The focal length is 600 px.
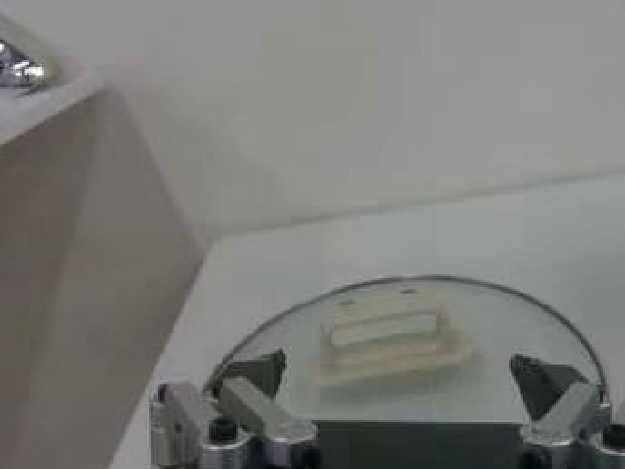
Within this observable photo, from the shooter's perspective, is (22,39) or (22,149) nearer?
(22,39)

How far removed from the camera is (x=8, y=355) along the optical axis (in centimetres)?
83.7

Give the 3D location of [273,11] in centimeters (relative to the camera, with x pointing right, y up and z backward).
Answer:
(-3.9, 22.9, -61.6)

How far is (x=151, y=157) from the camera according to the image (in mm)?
699

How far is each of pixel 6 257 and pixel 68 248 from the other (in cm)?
7.8

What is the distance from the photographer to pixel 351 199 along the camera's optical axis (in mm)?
698

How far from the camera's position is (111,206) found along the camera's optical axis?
0.731 metres

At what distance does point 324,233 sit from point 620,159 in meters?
0.348

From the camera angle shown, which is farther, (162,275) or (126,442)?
(162,275)

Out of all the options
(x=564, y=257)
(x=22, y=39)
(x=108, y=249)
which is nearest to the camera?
(x=564, y=257)

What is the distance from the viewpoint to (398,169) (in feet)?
2.222

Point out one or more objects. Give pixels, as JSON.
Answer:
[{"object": "glass cover", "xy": [387, 346]}]

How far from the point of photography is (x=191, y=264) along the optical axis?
757 mm

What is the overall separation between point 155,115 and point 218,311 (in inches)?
9.72

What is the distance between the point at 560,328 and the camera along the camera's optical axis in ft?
1.417

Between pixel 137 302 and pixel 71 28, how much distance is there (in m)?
0.334

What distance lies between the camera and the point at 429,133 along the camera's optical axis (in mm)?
656

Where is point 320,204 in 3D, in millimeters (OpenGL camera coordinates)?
(12, 35, -706)
